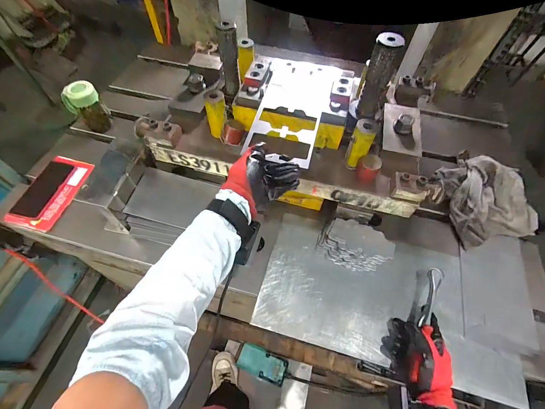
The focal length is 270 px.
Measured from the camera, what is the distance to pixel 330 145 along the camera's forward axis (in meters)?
0.593

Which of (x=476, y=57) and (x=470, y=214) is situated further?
(x=476, y=57)

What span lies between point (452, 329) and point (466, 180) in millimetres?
355

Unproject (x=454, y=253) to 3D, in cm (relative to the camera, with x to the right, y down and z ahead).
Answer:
(43.9, 11.8, 66.2)

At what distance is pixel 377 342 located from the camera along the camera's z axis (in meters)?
0.522

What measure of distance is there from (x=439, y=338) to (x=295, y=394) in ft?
3.000

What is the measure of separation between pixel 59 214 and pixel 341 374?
1166 mm

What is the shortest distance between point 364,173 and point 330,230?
13.9 centimetres

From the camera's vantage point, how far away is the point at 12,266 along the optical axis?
101.8 cm

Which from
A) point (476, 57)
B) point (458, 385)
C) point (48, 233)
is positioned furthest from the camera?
point (476, 57)

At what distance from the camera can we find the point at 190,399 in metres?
1.115

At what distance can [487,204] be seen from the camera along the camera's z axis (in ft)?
2.043

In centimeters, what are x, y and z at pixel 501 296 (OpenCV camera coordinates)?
(46.9, 18.9, 56.3)

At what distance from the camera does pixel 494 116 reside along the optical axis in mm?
900

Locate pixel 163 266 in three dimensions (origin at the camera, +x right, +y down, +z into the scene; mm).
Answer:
(-124, 71, 313)

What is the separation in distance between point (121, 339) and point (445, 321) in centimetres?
58.7

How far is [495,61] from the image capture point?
1.690 m

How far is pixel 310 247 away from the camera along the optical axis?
61.9 centimetres

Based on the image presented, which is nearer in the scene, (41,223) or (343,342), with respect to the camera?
(343,342)

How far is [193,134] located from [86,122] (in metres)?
0.369

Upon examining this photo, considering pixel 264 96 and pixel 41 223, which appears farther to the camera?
pixel 41 223

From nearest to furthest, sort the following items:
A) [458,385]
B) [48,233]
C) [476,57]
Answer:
[458,385]
[48,233]
[476,57]

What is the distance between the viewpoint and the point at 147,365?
23.5 cm
